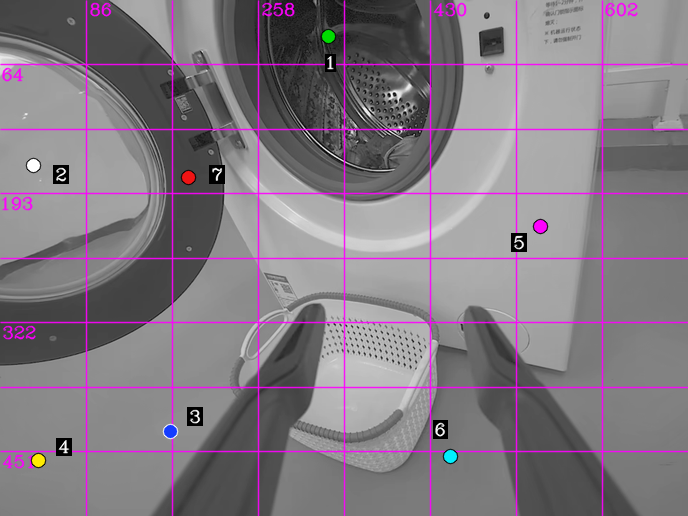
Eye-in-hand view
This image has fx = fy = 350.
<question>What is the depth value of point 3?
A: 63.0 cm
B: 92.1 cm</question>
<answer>A</answer>
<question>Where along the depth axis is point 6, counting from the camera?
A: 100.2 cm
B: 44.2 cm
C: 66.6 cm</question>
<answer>B</answer>
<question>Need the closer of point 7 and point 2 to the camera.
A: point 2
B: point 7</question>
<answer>A</answer>
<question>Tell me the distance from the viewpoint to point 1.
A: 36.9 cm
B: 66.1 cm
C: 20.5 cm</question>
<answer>B</answer>
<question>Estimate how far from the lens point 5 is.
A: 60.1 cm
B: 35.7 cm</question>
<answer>B</answer>
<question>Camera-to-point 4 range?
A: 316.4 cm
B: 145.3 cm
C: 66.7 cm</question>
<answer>C</answer>
